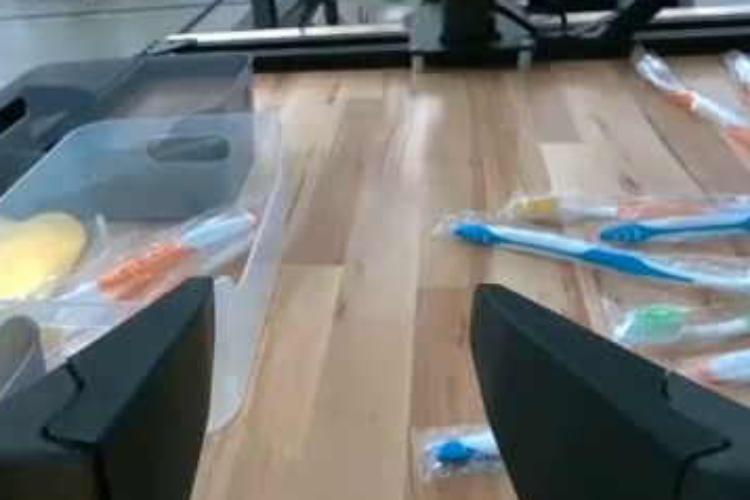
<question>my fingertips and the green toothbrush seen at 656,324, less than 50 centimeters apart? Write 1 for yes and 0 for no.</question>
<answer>1</answer>
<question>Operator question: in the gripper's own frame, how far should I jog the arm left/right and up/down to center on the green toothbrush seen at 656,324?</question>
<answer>right: 16.4 centimeters / down: 10.6 centimeters</answer>
